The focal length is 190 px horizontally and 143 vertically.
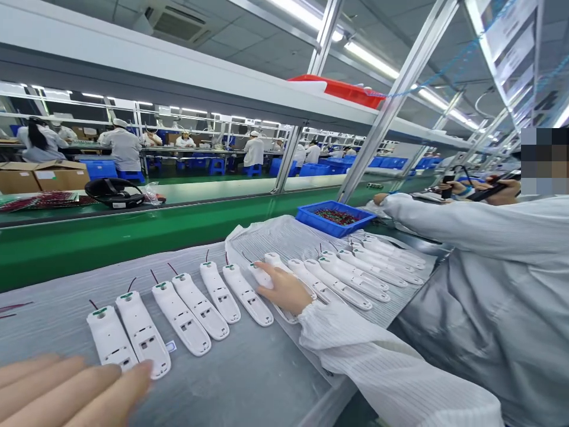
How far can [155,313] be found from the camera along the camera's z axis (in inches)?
10.28

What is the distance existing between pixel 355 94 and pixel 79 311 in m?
0.96

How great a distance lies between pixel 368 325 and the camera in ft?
0.94

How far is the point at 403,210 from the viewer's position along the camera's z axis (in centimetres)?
76.2

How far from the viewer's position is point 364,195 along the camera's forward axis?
72.04 inches

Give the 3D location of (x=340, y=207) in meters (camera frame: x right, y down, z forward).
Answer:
(0.207, -0.032, 0.855)

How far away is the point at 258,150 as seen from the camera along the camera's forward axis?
433.4 centimetres

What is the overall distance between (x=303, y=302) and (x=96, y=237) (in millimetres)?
519

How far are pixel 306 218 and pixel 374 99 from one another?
0.55 meters

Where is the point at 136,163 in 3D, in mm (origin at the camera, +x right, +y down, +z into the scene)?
(-2464, -1136, 2587)

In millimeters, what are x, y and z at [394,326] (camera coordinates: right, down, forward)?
(321, 465, 721)

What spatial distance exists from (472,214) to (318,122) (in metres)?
0.68

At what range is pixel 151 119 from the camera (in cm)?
297.5

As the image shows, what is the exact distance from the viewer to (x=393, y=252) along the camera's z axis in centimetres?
64.4

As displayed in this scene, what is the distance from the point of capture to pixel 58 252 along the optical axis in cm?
28.5

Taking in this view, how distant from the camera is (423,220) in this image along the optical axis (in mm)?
707
